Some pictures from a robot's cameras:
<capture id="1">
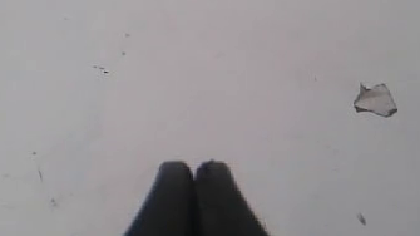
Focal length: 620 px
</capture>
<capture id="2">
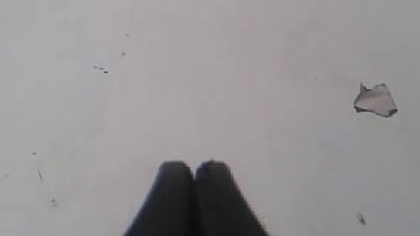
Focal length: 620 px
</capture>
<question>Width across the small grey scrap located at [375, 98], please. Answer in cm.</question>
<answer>I'd estimate 1.8 cm.</answer>
